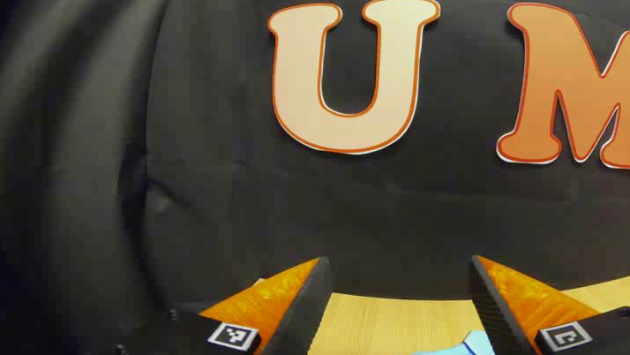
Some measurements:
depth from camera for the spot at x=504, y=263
0.495 m
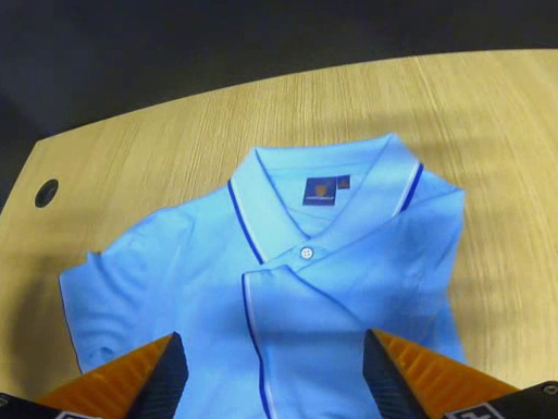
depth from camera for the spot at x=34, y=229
0.416 m
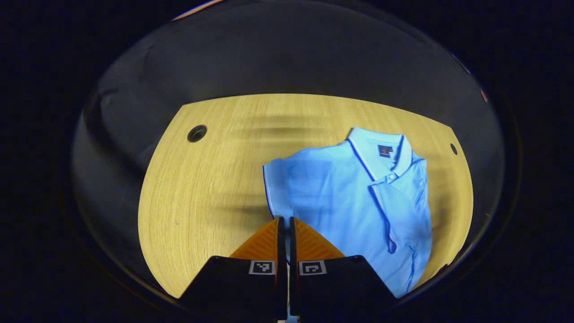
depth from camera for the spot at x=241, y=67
0.254 m
